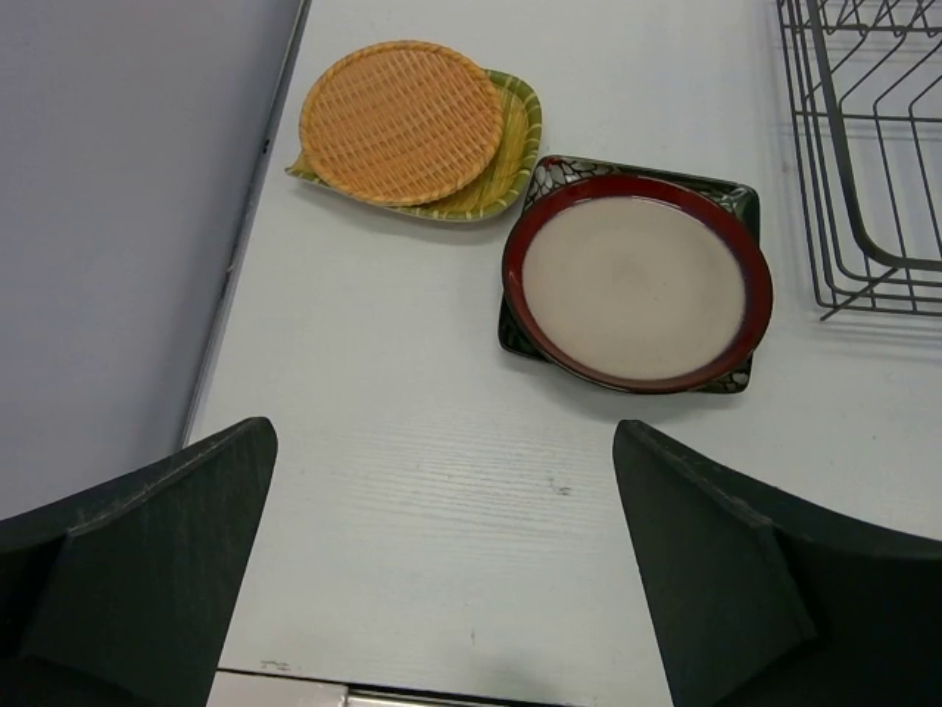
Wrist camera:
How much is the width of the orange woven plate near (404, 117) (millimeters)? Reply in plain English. Roughly 175 mm.
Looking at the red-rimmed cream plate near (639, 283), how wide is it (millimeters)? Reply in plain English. It's about 200 mm across.
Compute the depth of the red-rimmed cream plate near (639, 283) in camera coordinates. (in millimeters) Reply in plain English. Estimated at 449 mm.
